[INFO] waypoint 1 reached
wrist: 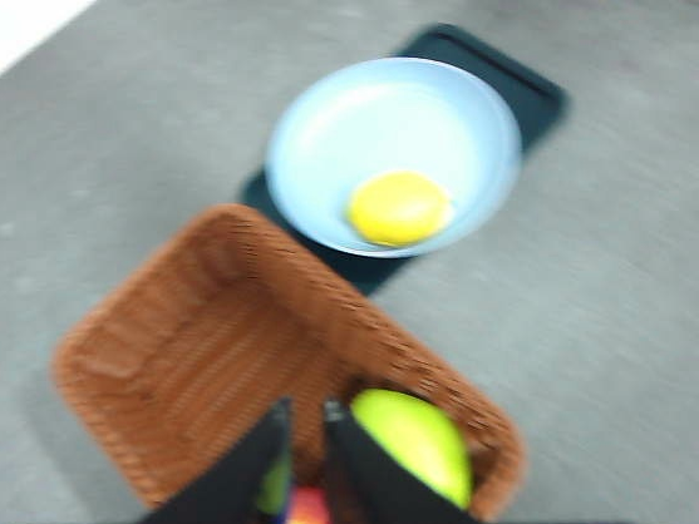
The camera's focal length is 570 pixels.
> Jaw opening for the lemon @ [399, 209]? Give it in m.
0.073
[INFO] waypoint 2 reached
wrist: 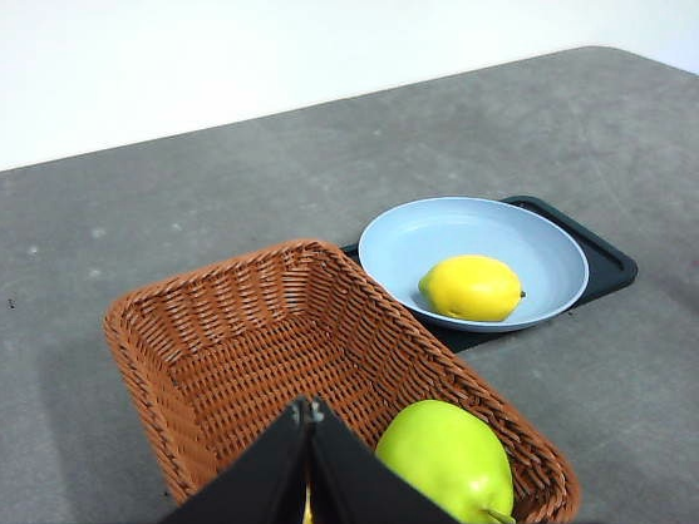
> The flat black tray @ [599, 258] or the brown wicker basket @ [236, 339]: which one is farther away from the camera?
flat black tray
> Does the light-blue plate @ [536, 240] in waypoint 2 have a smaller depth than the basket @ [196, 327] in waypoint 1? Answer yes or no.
no
